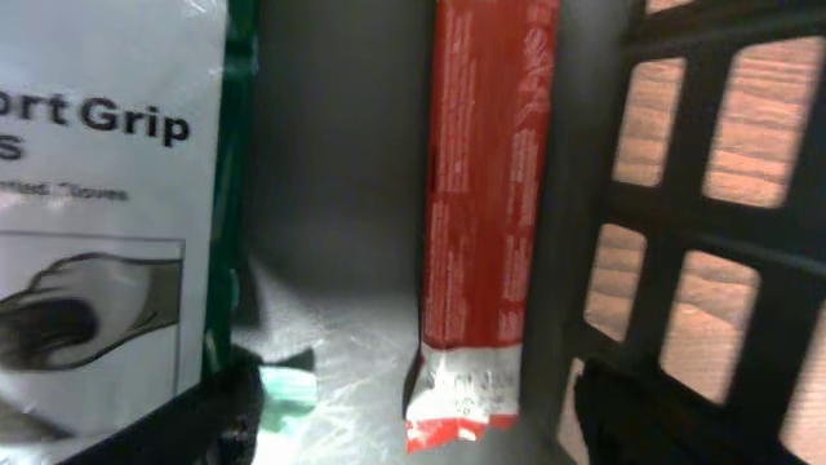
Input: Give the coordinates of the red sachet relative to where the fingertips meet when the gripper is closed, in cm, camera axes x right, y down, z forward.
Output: (1.6, -4.3, 0.3)
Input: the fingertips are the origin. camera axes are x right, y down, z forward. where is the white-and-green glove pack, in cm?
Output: (-5.5, -4.1, -2.1)
